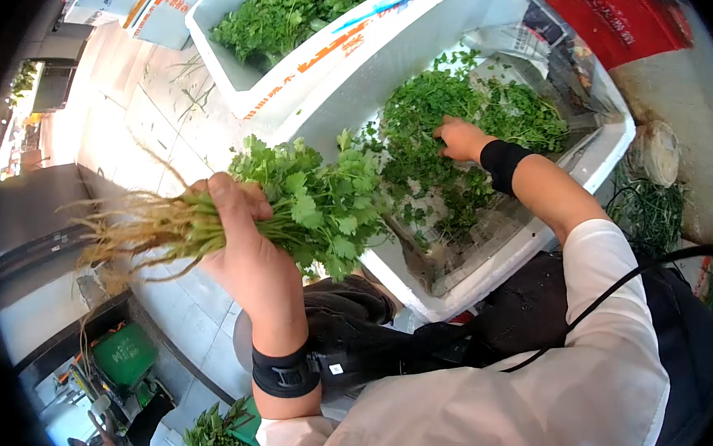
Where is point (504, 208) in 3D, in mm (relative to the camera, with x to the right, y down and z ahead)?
(329, -33, 495)

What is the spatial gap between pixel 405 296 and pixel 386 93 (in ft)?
1.468

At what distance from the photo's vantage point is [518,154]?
0.311m

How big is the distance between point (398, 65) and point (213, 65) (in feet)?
1.226

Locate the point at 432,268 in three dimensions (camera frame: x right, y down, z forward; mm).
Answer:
(171, 103, 547)

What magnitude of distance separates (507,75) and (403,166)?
0.391 m

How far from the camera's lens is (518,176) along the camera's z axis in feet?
0.949

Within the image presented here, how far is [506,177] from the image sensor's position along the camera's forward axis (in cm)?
31.8

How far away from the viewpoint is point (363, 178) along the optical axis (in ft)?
0.865

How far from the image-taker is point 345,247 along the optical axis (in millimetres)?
252

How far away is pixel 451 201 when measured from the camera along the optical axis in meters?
0.605

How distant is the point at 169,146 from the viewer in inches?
29.64

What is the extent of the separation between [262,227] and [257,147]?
7.2 centimetres

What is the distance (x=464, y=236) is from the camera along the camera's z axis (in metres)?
0.566

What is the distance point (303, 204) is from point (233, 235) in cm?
7.1

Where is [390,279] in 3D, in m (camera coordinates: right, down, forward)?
(0.055, 0.091, 0.402)

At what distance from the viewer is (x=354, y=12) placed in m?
0.313
